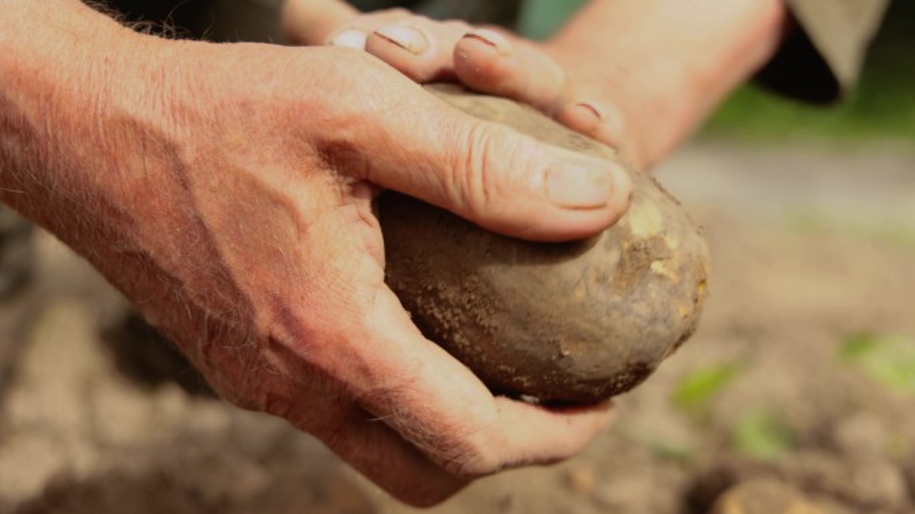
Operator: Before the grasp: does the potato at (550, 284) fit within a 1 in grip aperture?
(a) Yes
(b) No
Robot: (b) No
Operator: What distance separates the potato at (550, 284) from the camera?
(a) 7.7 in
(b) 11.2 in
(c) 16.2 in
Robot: (c) 16.2 in
